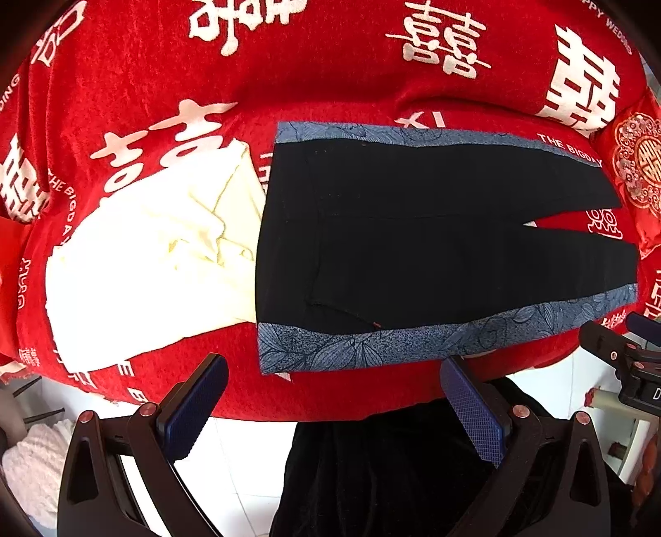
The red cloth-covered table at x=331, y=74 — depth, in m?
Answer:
0.307
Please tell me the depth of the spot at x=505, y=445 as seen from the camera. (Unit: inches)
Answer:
2.0
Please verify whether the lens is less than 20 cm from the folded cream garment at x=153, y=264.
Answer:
no
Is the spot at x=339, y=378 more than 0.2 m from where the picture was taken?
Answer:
yes
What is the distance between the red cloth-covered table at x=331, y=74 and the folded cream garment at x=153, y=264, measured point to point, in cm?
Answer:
38.9
